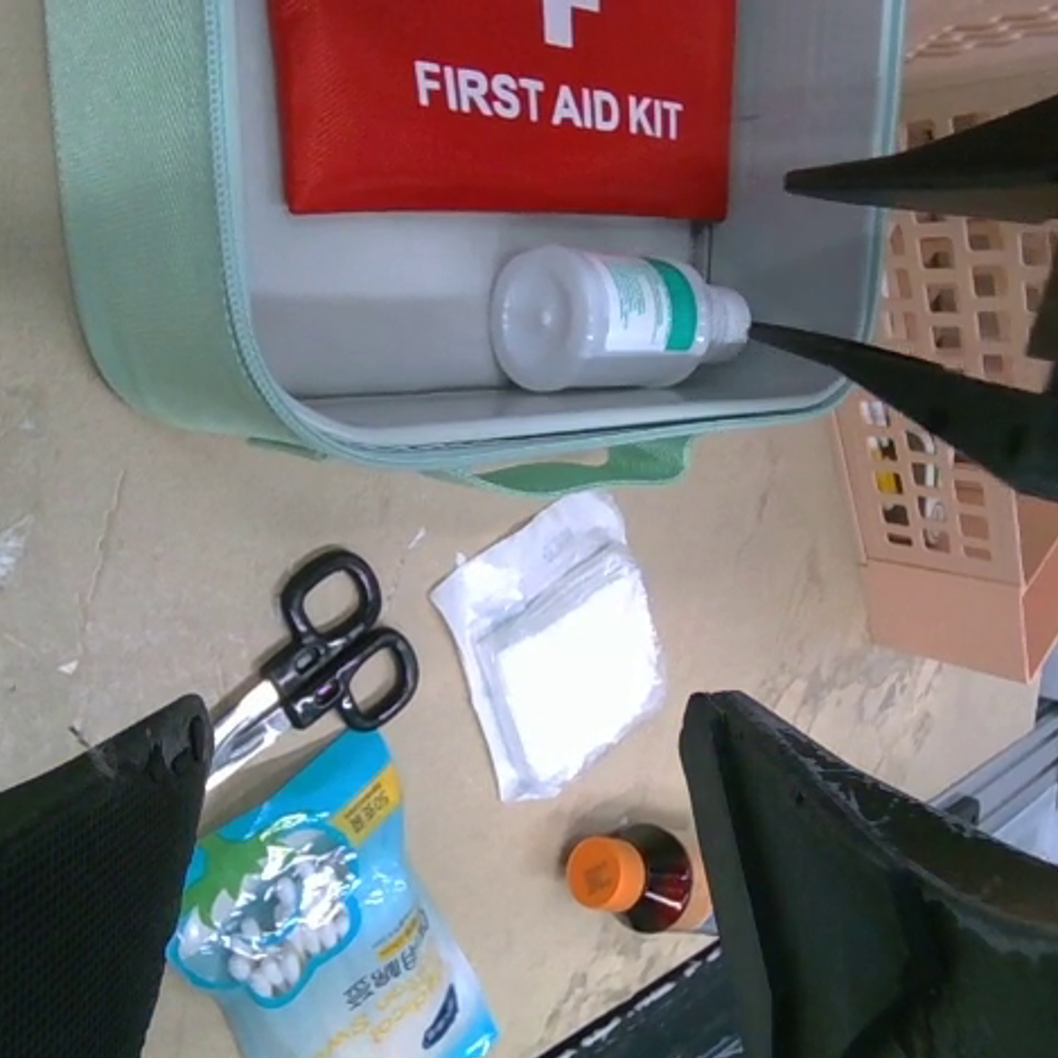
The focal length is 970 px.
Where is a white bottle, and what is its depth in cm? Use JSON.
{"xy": [605, 321], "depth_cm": 29.9}
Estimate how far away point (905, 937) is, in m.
0.079
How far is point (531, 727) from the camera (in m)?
0.364
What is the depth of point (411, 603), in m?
0.332
